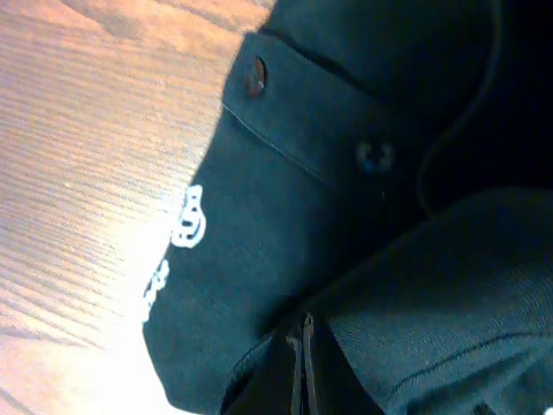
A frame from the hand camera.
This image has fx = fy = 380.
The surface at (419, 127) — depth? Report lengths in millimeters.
163
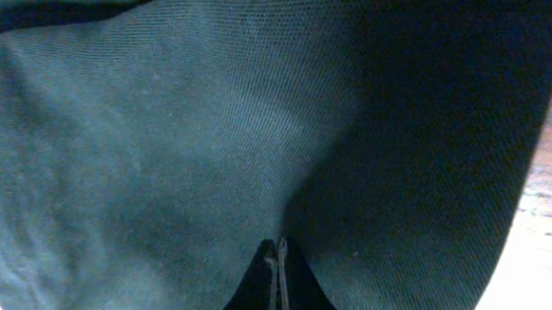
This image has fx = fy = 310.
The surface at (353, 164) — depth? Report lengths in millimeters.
90
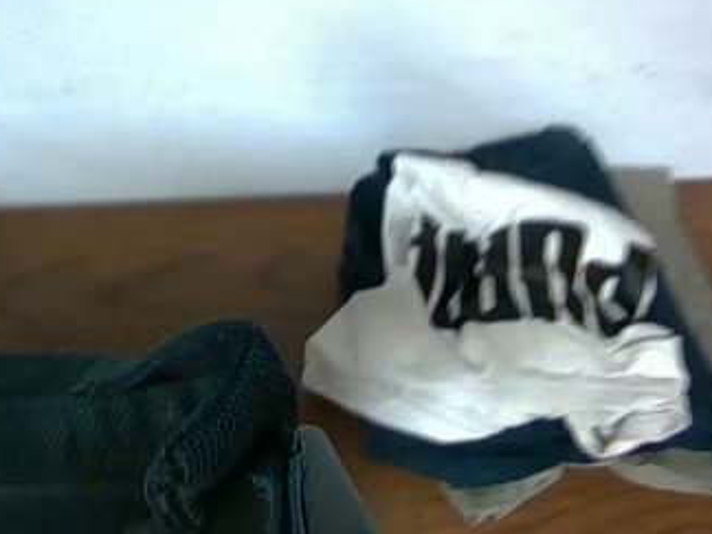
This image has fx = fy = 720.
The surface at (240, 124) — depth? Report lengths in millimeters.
597
